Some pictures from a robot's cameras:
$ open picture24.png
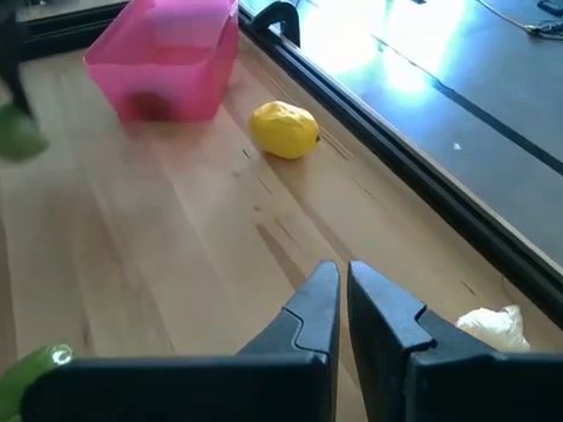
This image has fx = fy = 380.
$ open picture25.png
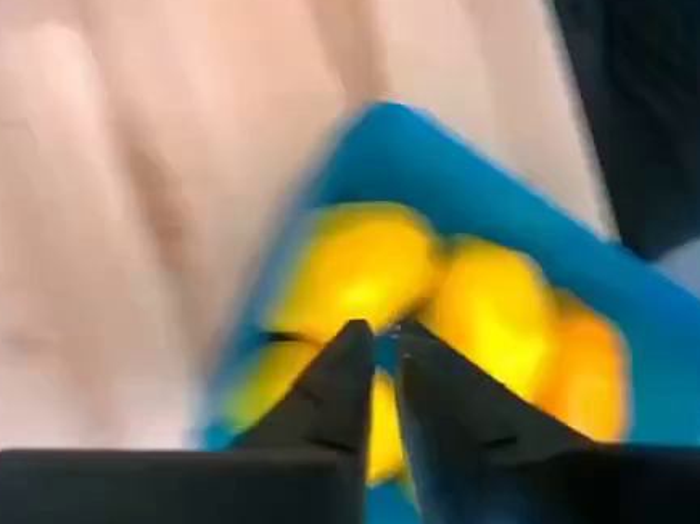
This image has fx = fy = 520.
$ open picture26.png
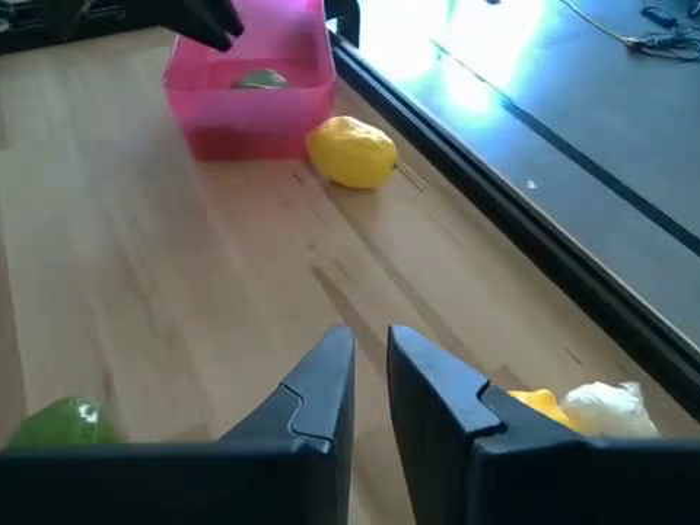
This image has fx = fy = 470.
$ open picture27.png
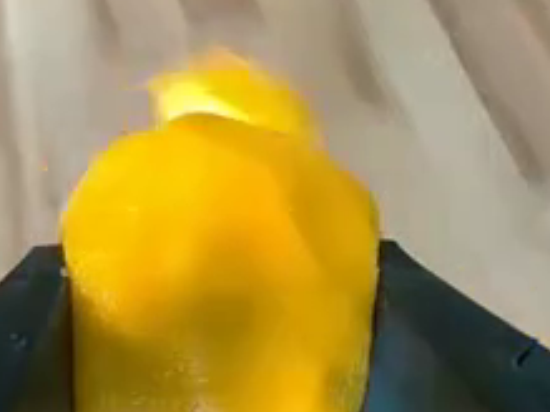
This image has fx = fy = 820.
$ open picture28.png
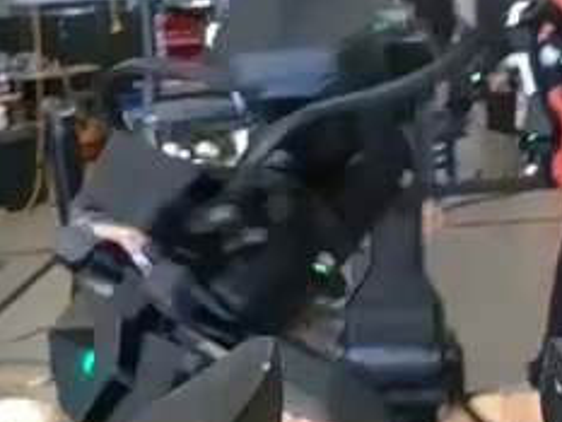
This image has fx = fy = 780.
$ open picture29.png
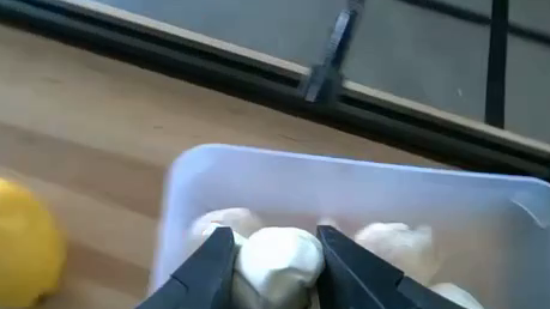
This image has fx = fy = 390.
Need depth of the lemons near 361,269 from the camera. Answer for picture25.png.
It's about 17.4 centimeters away.
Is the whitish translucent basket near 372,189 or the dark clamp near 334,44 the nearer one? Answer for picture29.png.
Closer: the whitish translucent basket
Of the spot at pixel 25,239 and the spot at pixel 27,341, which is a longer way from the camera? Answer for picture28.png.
The spot at pixel 25,239 is further away.
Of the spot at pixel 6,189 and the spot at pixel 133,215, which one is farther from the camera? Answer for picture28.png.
That's the spot at pixel 6,189.
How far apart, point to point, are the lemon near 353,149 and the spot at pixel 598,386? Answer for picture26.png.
approx 21.3 centimeters
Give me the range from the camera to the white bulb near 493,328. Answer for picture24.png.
That's 20.7 centimeters.
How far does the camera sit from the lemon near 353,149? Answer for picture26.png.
Around 34.0 centimeters.
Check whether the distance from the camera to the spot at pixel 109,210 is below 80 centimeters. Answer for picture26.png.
yep
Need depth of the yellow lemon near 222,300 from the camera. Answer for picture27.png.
Roughly 9.5 centimeters.
